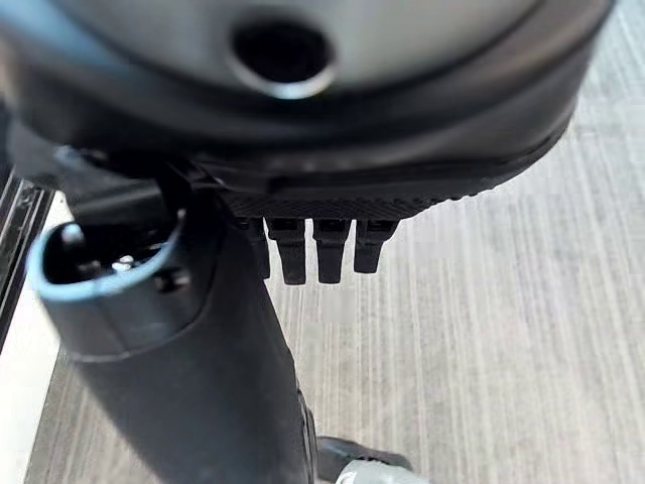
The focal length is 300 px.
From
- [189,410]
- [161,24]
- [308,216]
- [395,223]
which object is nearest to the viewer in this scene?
[161,24]

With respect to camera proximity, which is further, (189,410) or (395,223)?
(395,223)

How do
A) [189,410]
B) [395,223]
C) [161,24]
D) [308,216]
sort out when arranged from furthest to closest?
[395,223] → [308,216] → [189,410] → [161,24]

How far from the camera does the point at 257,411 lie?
0.07m

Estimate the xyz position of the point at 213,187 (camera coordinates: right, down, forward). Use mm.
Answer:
(-22, -14, 63)

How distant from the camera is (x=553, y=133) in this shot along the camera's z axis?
0.07 metres

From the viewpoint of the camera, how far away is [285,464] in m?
0.09

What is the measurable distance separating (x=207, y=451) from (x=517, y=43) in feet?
0.32

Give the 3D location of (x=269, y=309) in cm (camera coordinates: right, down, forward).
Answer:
(-1.3, 1.5, 8.0)

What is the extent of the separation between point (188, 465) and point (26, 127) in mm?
73

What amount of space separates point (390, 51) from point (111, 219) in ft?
0.17

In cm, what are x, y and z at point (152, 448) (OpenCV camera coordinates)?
(-3.5, 4.1, 6.5)

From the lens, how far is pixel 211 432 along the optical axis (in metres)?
0.07

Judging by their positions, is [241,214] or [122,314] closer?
[122,314]

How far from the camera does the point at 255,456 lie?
0.249 ft

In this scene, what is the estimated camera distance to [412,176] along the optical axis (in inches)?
2.83

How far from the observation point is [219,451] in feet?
0.23

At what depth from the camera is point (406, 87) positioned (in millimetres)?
51

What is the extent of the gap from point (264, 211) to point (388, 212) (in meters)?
0.04

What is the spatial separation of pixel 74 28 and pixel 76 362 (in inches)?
2.09

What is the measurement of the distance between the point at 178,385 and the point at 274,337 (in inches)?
1.06

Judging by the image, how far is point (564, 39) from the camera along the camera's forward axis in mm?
49
